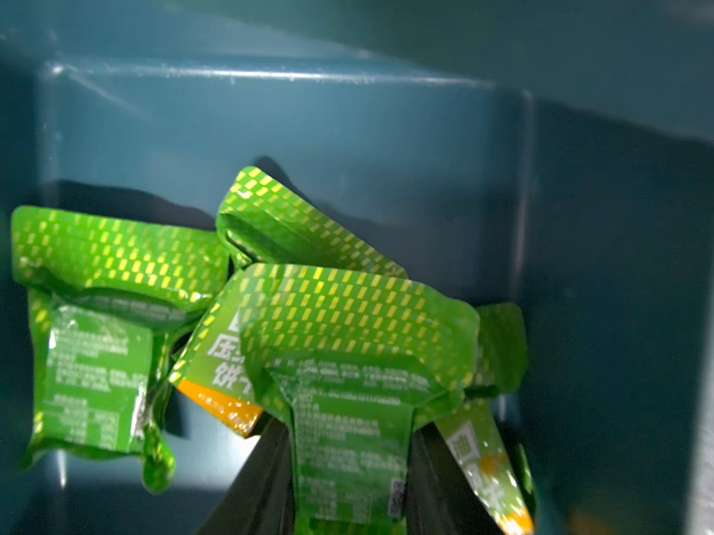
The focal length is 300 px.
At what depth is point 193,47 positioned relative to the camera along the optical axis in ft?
0.337

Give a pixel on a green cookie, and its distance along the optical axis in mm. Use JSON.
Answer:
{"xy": [350, 371], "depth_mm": 76}

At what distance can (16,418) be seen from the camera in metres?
0.108

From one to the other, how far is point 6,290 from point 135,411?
6.1 centimetres

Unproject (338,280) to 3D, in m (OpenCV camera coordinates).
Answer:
(-0.005, 0.003, 0.077)

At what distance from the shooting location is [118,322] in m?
0.097

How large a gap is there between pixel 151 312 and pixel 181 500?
7.5 centimetres

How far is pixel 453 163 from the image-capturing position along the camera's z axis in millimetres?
114

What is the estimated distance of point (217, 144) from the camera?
11.0cm

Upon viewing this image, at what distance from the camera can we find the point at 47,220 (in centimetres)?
9.7

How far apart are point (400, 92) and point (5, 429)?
184 millimetres

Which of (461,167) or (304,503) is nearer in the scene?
(304,503)

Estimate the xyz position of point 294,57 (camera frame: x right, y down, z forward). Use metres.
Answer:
(-0.023, -0.071, 0.106)

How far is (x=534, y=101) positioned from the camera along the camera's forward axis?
0.108m

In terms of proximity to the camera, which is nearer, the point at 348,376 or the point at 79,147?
the point at 348,376

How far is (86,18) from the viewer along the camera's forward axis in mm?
93

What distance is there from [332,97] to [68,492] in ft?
0.586
